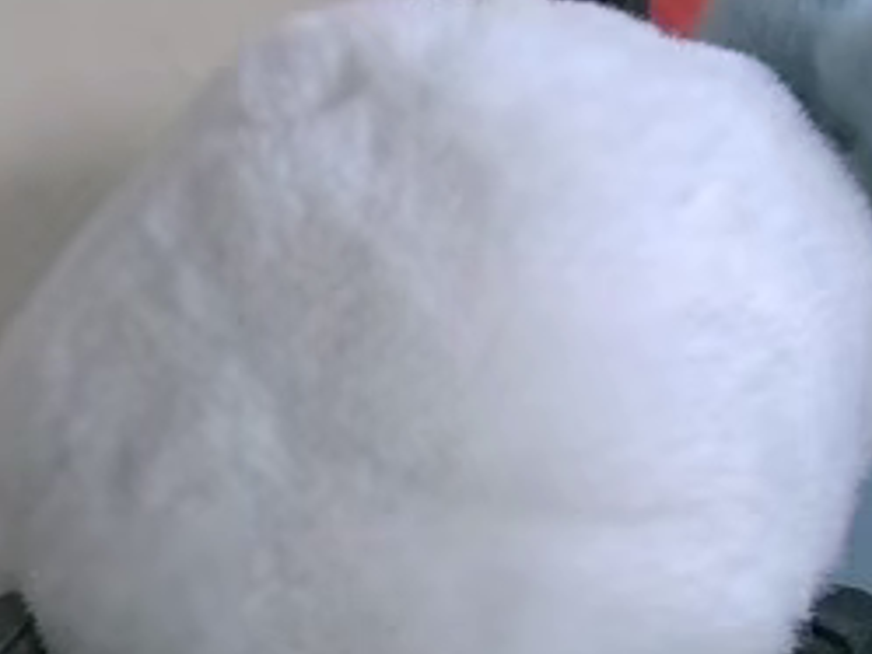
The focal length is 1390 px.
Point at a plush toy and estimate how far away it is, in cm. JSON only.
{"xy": [436, 599], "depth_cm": 7.6}
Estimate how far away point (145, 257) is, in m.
0.091
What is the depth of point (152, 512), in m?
0.084
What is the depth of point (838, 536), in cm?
8.5
